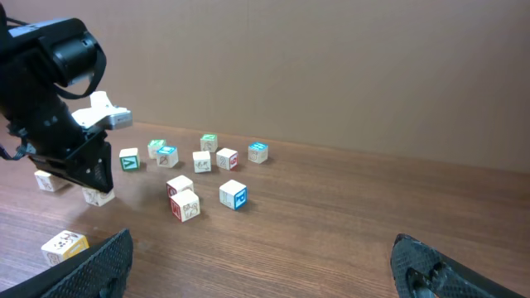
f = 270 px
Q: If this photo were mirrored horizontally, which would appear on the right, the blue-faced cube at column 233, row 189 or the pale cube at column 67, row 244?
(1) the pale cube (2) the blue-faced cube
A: 1
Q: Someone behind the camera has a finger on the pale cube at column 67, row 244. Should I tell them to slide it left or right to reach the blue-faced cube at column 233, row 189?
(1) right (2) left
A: 1
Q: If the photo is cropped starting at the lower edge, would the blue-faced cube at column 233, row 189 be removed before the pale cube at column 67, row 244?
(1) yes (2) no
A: 2
